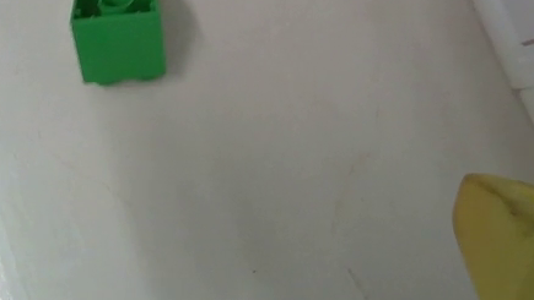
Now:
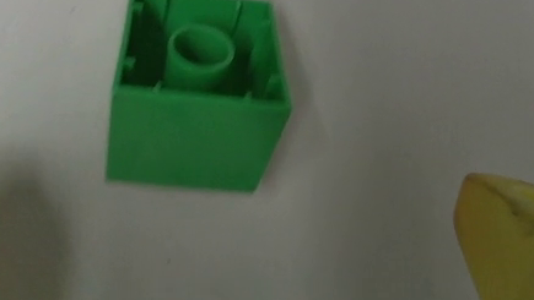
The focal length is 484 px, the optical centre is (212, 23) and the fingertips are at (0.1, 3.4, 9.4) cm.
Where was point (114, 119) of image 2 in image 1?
[76, 38]
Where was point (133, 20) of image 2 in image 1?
out of view
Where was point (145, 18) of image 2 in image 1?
out of view
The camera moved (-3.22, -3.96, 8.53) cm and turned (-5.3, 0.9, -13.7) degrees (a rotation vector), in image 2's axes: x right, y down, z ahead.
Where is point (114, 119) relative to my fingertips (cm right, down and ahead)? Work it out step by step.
In image 1: (76, 38)
Lens distortion: small
Without the rotation = (76, 38) rotated by (5.3, -0.9, 13.7) degrees = (73, -40)
Disparity in y = -40 - 119 = -159 px
Pixels from centre = -40 - 23 = -63 px
Depth = (focal length × move down - pixels from centre × move ahead) / disparity = (484 × (-3.96) - (-63) × 8.53) / (-159) = (-1916.64 - (-537.39)) / (-159) = -1379.25 / (-159) = 8.7 cm
Right of the camera = (x - centre x) × depth / focal length = (114 - 212) × 8.7 / 484 = -1.8 cm
Down from the camera = (y - centre y) × depth / focal length = (119 - 23) × 8.7 / 484 = 1.7 cm
From the fingertips = (right, down, depth) - fingertips = (-1.8, 1.7, 8.7) - (0.1, 3.4, 9.4) = (-1.9, -1.7, -0.7) cm
Is that point where the fingertips would close? maybe
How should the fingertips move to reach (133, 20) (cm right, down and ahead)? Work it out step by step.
In image 1: out of view, so can't triangulate
Estimated depth ≈ 10.0 cm
Right of the camera = (x - centre x) × depth / focal length = (133 - 212) × 10.0 / 484 = -1.6 cm
Down from the camera = (y - centre y) × depth / focal length = (20 - 23) × 10.0 / 484 = -0.1 cm
From the fingertips = (right, down, depth) - fingertips = (-1.6, -0.1, 10.0) - (0.1, 3.4, 9.4) = (-1.7, -3.5, 0.6) cm
Is that point where the fingertips would close? no
